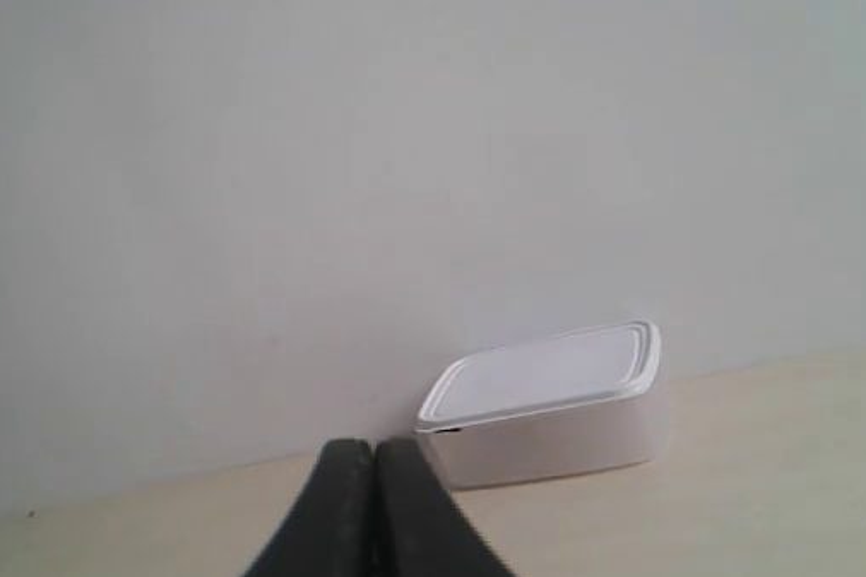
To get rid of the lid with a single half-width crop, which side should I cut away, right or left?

right

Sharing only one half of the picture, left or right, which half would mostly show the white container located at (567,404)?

right

